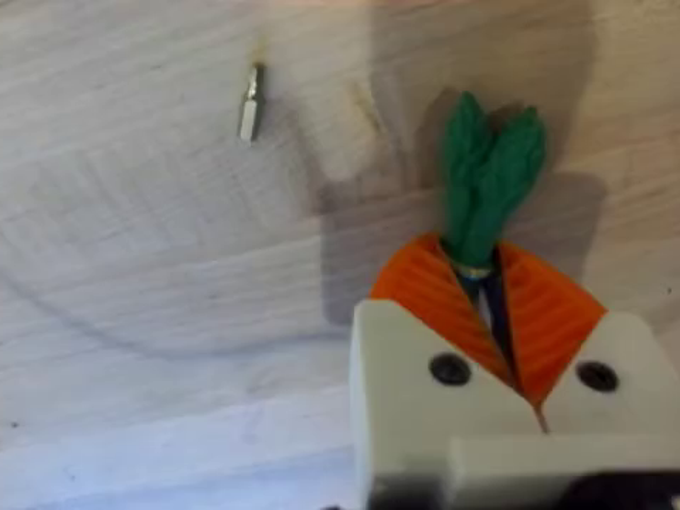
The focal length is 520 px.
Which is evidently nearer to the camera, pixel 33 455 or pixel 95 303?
pixel 95 303

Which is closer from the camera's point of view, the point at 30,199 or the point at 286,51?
the point at 286,51

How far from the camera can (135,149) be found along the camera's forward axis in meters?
0.174

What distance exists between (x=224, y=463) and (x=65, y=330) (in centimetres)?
9.8

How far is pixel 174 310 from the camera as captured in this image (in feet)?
0.691

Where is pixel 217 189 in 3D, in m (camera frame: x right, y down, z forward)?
(-0.043, -0.023, 0.182)

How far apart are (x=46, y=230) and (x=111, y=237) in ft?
0.074

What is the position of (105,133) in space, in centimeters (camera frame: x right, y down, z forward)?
(-7.7, -4.0, 17.0)

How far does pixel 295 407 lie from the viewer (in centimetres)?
23.5

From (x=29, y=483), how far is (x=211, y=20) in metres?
0.237

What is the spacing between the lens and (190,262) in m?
0.198

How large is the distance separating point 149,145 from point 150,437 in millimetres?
143

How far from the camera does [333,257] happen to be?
197 mm

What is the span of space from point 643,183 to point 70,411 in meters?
0.254

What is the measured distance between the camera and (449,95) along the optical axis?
165 millimetres

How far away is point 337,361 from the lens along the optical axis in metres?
0.222

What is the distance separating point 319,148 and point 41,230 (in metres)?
0.106

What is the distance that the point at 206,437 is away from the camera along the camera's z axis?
0.799 feet

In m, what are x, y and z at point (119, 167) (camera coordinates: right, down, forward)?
(-0.076, -0.030, 0.177)

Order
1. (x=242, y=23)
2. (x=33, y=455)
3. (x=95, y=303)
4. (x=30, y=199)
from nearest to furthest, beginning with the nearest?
(x=242, y=23) < (x=30, y=199) < (x=95, y=303) < (x=33, y=455)

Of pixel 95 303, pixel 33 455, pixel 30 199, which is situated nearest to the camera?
pixel 30 199

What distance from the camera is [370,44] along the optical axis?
15.8 centimetres

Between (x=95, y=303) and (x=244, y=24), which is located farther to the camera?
(x=95, y=303)
